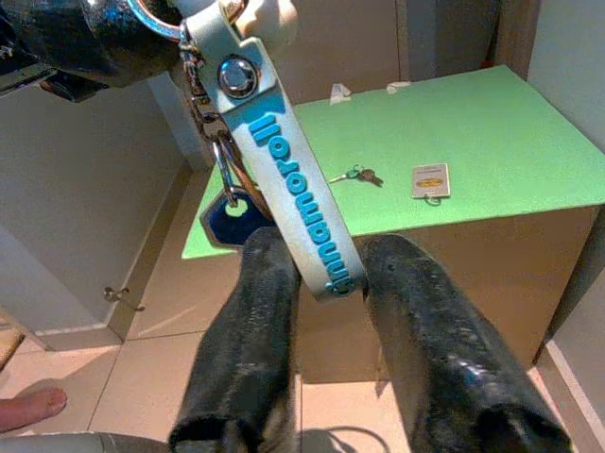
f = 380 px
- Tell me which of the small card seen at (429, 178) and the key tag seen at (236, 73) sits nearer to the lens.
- The key tag.
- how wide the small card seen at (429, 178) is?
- Approximately 1.9 in.
